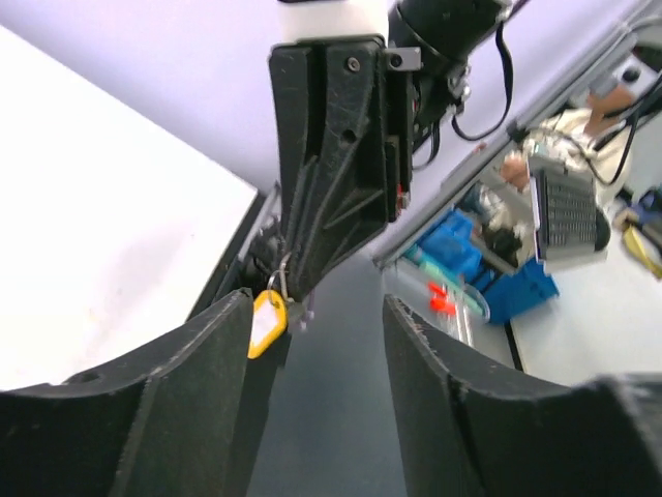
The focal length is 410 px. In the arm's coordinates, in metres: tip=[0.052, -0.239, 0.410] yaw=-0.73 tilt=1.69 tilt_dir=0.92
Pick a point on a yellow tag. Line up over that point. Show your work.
Yellow tag: pixel (270, 315)
Spot straight below the gripper: below the image
Error right in the image ≈ 0.003 m
Error up in the image ≈ 0.024 m
Image right, in the arm's axes = (cos(yaw), sin(yaw)) = (cos(-0.73), sin(-0.73)) = (0.745, -0.667)
Image up, in the arm's axes = (-sin(yaw), cos(yaw)) = (0.667, 0.745)
Move = error right × image right + error up × image up = 0.003 × (0.745, -0.667) + 0.024 × (0.667, 0.745) = (0.018, 0.016) m
Target = tip + move = (0.052, -0.239) + (0.018, 0.016) = (0.070, -0.223) m
Length of the move = √(0.018² + 0.016²) = 0.024 m
Lined up already (within 0.02 m)? 0.024 ≥ 0.02, so no
